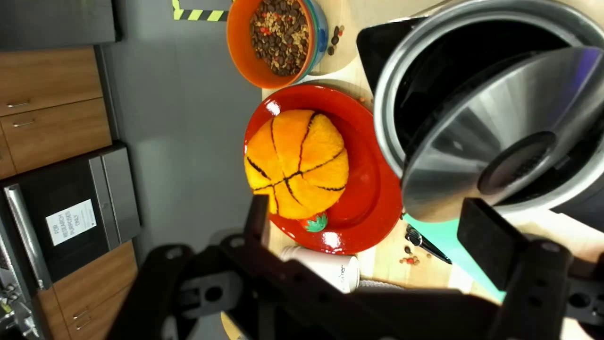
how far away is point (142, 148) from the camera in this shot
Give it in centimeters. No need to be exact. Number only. 248
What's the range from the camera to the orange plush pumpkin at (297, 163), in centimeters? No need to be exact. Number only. 41
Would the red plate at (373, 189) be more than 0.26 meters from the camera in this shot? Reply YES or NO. YES
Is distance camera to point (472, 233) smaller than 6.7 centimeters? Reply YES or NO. NO
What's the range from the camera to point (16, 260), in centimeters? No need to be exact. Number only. 206
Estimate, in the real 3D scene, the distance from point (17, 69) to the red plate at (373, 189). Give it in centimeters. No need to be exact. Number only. 213
